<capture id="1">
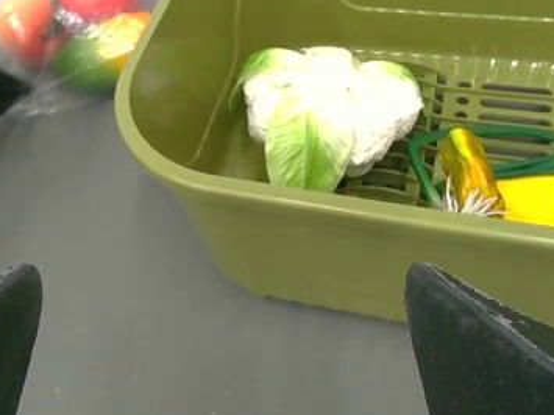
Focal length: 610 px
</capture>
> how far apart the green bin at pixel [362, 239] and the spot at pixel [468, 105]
23.9 cm
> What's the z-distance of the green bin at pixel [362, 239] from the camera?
28.9 cm
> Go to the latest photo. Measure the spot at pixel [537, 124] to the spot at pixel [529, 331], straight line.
40.2 cm
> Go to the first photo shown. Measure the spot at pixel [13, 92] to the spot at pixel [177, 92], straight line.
23.4 cm
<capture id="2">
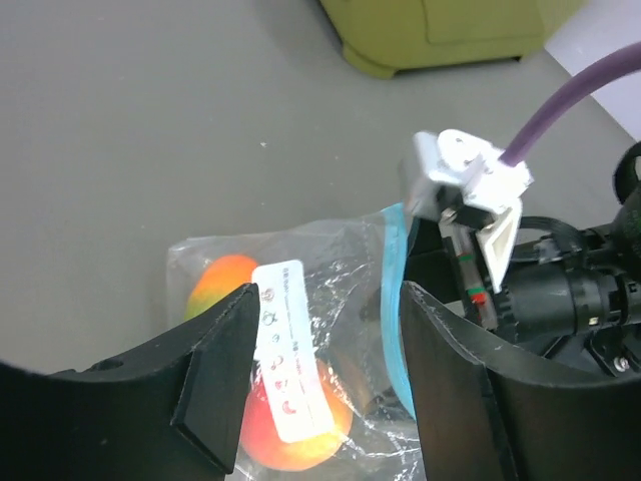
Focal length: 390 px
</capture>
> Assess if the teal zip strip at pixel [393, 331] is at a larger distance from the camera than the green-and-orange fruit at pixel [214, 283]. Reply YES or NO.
NO
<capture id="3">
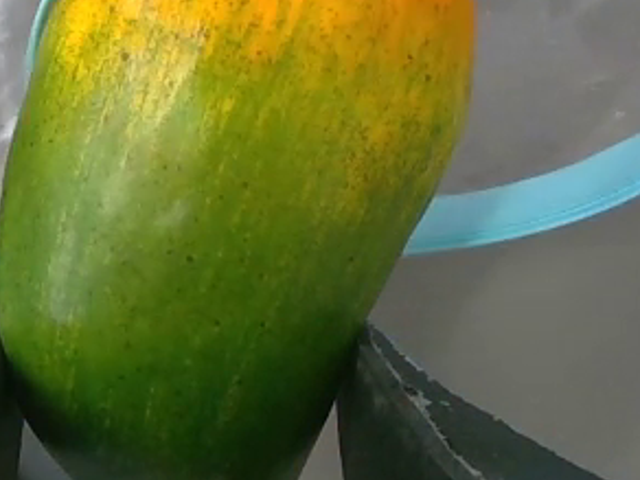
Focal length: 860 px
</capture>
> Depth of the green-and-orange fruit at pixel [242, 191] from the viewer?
10.4 cm
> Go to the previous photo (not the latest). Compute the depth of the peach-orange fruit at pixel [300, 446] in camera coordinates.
23.7 cm
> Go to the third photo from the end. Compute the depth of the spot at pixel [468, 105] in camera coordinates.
48.1 cm
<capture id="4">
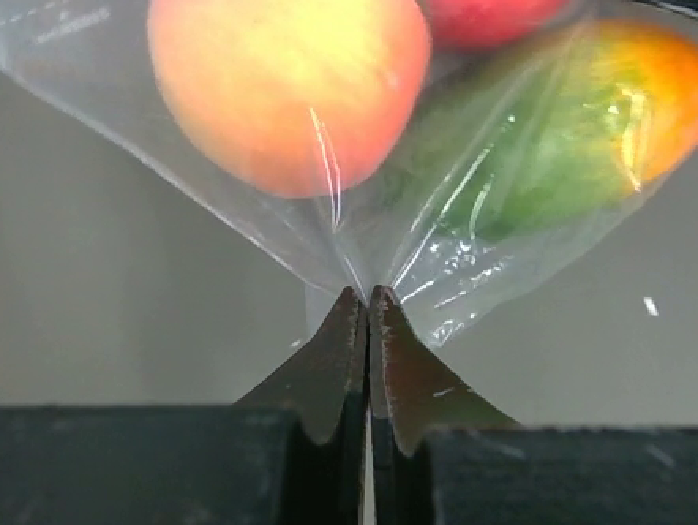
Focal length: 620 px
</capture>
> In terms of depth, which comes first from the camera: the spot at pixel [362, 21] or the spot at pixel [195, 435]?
the spot at pixel [195, 435]
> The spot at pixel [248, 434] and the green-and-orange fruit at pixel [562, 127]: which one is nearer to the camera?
the spot at pixel [248, 434]
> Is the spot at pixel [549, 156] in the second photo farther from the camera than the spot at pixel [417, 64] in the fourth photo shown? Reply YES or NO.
YES
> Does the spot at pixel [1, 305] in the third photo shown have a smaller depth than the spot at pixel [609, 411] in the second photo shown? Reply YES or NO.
NO
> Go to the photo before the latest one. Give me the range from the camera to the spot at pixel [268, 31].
10.0 cm
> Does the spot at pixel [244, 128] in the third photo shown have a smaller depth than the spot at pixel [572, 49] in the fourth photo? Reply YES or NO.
YES
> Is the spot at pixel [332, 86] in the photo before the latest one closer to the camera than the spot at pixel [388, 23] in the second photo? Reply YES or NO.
YES
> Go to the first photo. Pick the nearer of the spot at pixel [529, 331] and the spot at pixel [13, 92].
the spot at pixel [529, 331]
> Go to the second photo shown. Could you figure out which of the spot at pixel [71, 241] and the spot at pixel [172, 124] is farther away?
the spot at pixel [172, 124]
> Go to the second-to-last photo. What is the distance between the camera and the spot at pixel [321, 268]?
11.2 cm
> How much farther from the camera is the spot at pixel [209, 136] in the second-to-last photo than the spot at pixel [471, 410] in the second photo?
2.8 cm
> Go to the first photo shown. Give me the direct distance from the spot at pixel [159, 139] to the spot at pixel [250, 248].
8.2 cm
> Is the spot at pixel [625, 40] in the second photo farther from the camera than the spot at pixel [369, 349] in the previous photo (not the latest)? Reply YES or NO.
YES
